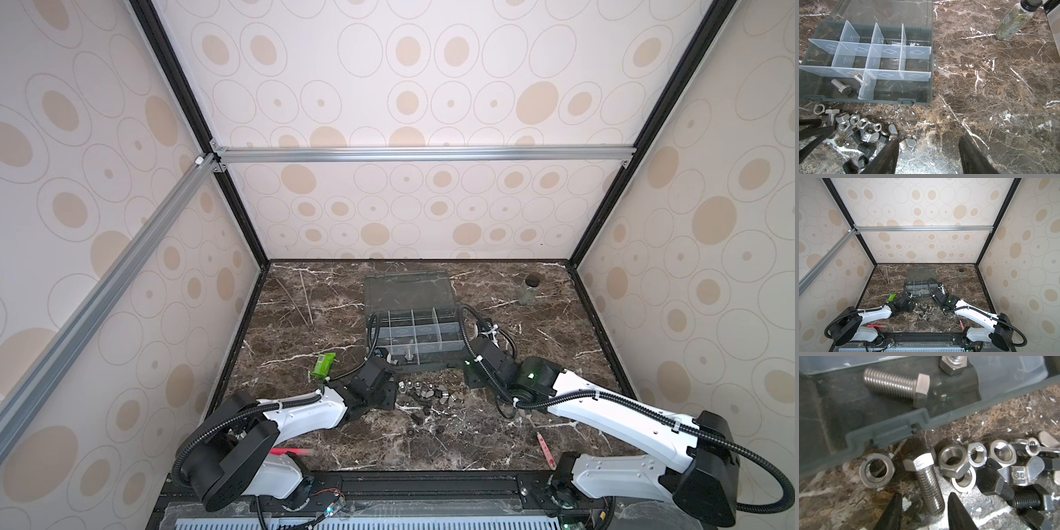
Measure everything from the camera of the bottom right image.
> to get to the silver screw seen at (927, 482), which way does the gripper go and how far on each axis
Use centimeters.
0.3 cm right, 1.3 cm up and 0.6 cm forward to reach the silver screw seen at (927, 482).
